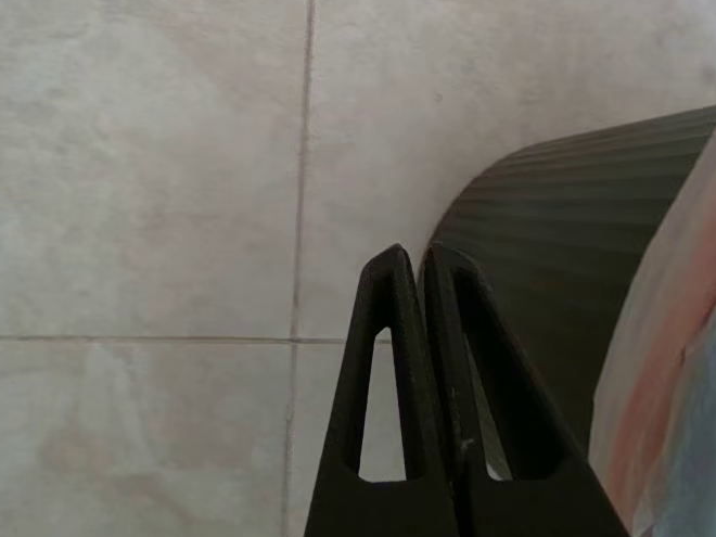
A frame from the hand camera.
For this image, determine the depth of point (245, 126).
Depth: 37.9 centimetres.

Tell me the distance from the camera to point (699, 99).
About 44.1 centimetres.

How far into the scene is point (602, 41), counting from the camera?
The depth is 42.1 centimetres.

How far away does point (184, 327) sit from the point where this was shot?
Depth: 38.4 centimetres.

I need to know if point (234, 196) is closer than 20 centimetres to the camera. Write 1 for yes and 0 for no.
0

